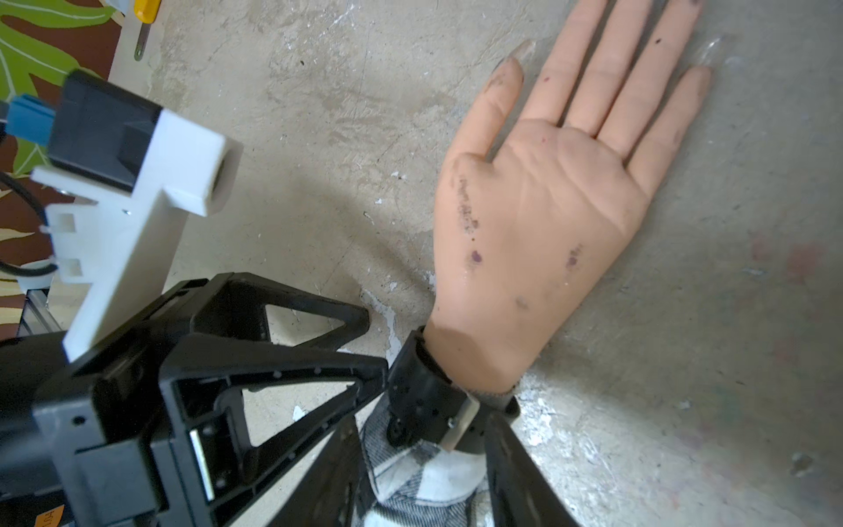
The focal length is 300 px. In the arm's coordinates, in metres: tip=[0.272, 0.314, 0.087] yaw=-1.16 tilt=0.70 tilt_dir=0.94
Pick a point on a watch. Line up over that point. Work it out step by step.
Watch: pixel (434, 412)
Spot straight below the gripper: (446, 406)
Offset right in the picture ≈ -0.006 m
Offset up in the picture ≈ -0.003 m
Picture right, in the arm's axes = (cos(yaw), sin(yaw)) = (cos(-1.16), sin(-1.16)) = (0.399, -0.917)
Picture up, in the arm's axes = (-sin(yaw), cos(yaw)) = (0.917, 0.399)
Move = offset right × picture right + offset up × picture up = -0.006 × (0.399, -0.917) + (-0.003) × (0.917, 0.399) = (-0.005, 0.004) m
New position = tip + move = (0.272, 0.314) + (-0.005, 0.004) = (0.267, 0.318) m
Length of the move = √((-0.005)² + 0.004²) = 0.006 m
Lined up already (within 0.02 m)? 0.006 < 0.02, so yes
